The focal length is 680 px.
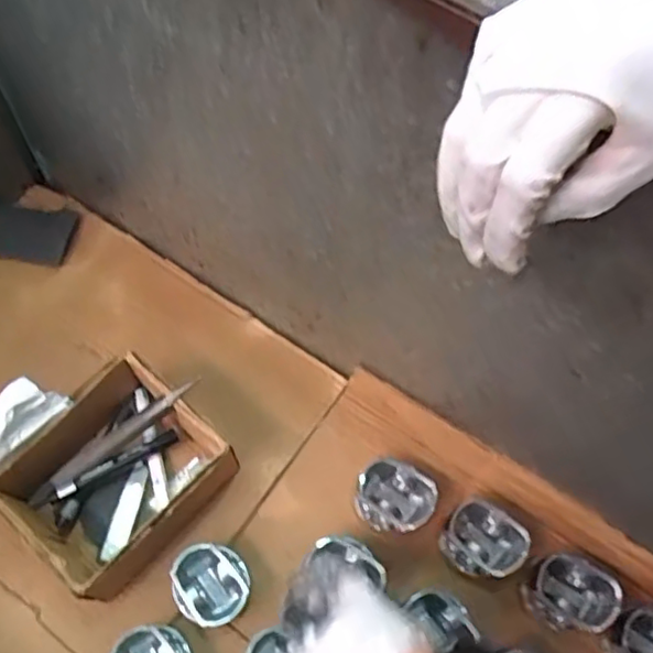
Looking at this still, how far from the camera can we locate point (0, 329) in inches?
29.73

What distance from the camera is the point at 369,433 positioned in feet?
2.418

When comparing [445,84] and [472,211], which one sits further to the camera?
[445,84]

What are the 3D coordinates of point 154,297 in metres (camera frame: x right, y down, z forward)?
(-0.204, -0.031, 0.791)

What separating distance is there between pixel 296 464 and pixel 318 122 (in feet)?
1.238

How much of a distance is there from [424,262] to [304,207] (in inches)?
4.30

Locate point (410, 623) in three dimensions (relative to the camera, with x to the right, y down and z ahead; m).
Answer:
(0.054, 0.192, 0.420)

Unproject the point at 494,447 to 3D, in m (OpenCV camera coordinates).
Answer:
(0.165, 0.123, 0.677)

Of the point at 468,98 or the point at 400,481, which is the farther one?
the point at 400,481

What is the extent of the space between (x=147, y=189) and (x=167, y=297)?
13.3 centimetres

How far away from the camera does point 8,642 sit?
62.0 centimetres

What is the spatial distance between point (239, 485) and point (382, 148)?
0.392m

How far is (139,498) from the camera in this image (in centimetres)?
66.5

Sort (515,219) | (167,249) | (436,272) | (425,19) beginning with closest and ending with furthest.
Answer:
(515,219)
(425,19)
(436,272)
(167,249)

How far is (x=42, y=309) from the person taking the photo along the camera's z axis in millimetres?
770

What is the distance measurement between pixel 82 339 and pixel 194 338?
5.02 inches

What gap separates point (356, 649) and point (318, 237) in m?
0.325

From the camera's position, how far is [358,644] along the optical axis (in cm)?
43.2

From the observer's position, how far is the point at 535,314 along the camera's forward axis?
48.2cm

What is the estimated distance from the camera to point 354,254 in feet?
1.848

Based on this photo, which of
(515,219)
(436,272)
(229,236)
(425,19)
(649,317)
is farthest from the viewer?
(229,236)

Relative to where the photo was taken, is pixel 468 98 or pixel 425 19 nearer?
pixel 468 98

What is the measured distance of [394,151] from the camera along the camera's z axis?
454 mm
